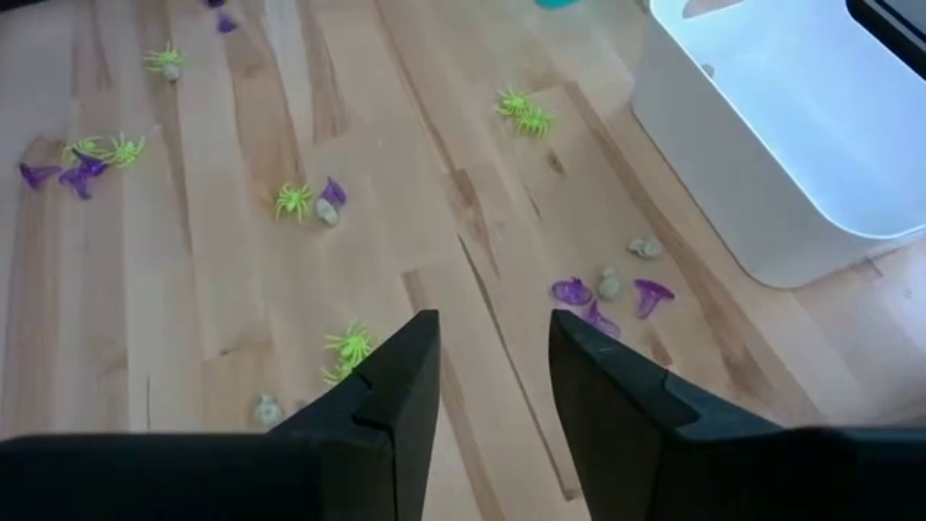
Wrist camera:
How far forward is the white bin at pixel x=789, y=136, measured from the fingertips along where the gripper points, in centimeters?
approx. 24.2 cm
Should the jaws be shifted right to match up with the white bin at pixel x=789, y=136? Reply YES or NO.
YES
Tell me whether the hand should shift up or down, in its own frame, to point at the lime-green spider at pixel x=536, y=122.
up
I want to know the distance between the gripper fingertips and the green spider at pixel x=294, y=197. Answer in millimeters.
approx. 265 mm
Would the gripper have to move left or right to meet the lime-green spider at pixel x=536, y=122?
right
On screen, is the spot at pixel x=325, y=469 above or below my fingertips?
below
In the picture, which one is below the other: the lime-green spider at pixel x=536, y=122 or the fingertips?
the fingertips
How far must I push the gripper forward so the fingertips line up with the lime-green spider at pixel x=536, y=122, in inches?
approx. 10.5 in
